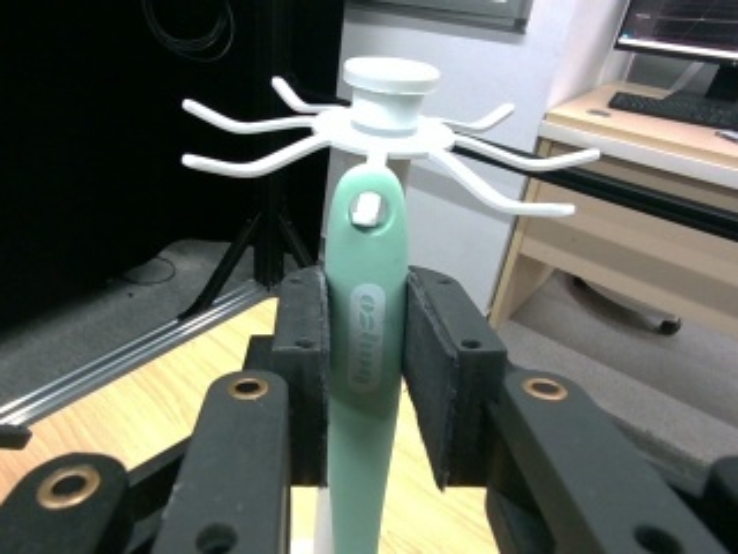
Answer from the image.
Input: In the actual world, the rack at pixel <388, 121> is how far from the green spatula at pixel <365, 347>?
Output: I get 0.06 metres.
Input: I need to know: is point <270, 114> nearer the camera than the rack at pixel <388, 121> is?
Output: No.
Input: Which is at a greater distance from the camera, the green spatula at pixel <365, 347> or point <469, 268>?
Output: Point <469, 268> is farther.
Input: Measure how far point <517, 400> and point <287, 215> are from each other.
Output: Around 1.63 metres.
